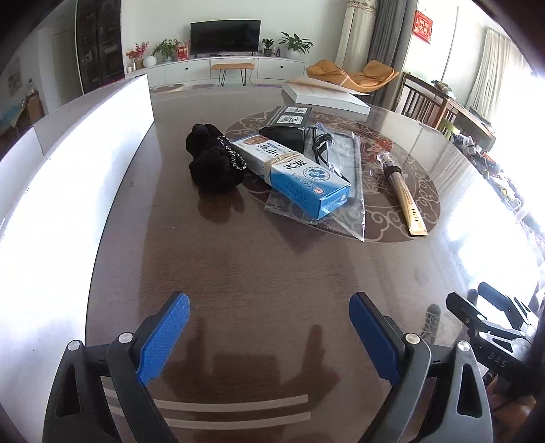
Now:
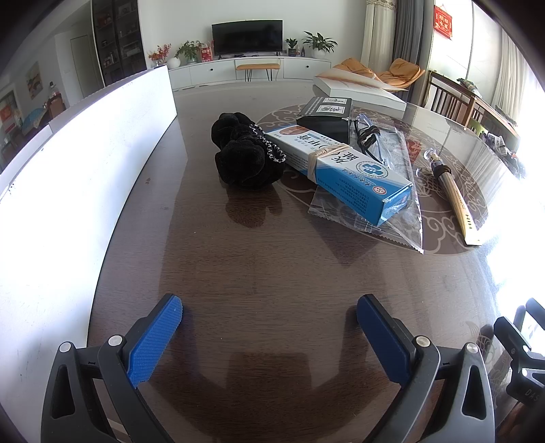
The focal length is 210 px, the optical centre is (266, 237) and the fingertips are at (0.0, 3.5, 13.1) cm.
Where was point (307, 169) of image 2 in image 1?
[264, 174]
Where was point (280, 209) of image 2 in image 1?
[243, 207]
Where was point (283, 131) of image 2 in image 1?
[246, 141]
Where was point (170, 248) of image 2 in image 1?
[151, 246]
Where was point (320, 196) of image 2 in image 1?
[274, 196]
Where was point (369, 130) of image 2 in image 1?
[323, 137]
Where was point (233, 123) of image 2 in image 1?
[204, 135]
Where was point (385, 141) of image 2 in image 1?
[339, 146]
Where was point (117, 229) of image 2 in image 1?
[106, 229]
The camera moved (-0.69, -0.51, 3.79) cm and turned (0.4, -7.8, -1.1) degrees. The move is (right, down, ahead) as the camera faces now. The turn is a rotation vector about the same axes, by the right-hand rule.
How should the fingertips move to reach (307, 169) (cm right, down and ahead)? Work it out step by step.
Same point in image 1: (264, 174)
Lens distortion: too large to triangulate
Depth by eye ≈ 16.2 cm
Right of the camera ≈ 3.2 cm
Down from the camera ≈ -5.5 cm
Offset = (right, down, depth) − fingertips = (3.2, -5.5, 16.2) − (0.0, 3.5, 13.1) = (3.2, -9.0, 3.1) cm
Between the fingers? no
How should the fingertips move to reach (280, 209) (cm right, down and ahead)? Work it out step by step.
Same point in image 1: (243, 207)
Lens distortion: small
Without the rotation = (243, 207) rotated by (-0.4, 7.8, 1.1) degrees = (272, 208)
Disparity in x = 272 − 280 = -8 px, too small to triangulate
Depth by eye ≈ 16.2 cm
Right of the camera = (x − centre x) × depth ÷ focal length = (280 − 266) × 16.2 ÷ 210 = 1.1 cm
Down from the camera = (y − centre y) × depth ÷ focal length = (209 − 237) × 16.2 ÷ 210 = -2.2 cm
Offset = (right, down, depth) − fingertips = (1.1, -2.2, 16.2) − (0.0, 3.5, 13.1) = (1.1, -5.7, 3.1) cm
Between the fingers? no
